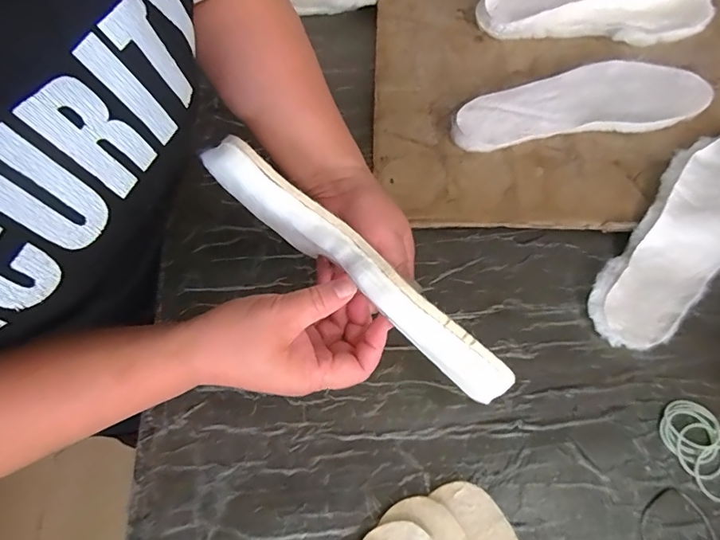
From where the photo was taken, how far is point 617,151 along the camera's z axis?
1.668 ft

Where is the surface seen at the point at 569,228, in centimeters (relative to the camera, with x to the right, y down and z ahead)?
(21.2, -4.2, 46.9)

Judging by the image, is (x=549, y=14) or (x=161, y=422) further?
(x=549, y=14)

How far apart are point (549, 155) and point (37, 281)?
1.553 ft

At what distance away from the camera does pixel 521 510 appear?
0.36 meters

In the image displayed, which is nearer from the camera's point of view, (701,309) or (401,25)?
(701,309)

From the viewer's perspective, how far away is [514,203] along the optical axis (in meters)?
0.48

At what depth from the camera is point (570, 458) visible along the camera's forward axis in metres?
0.38

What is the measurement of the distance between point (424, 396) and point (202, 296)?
0.23 meters

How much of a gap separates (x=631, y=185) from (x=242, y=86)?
1.305 feet

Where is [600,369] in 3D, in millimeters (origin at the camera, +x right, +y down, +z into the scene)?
(214, 88, 413)

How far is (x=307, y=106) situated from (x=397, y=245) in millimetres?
136

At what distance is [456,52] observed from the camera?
0.58 meters

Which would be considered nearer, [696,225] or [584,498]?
[584,498]

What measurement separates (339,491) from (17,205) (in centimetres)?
28.7

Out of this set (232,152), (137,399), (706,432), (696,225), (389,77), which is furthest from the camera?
(389,77)

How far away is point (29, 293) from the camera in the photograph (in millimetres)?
247

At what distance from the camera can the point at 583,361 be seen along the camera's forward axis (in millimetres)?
416

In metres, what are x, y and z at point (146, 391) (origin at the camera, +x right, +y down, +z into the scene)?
(-0.128, 0.073, 0.279)

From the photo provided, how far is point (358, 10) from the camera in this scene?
61.8 cm

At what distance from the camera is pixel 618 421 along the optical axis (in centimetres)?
39.3

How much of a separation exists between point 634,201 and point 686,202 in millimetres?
45

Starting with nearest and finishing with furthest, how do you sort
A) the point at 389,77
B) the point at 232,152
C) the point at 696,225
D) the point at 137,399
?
the point at 137,399 → the point at 232,152 → the point at 696,225 → the point at 389,77
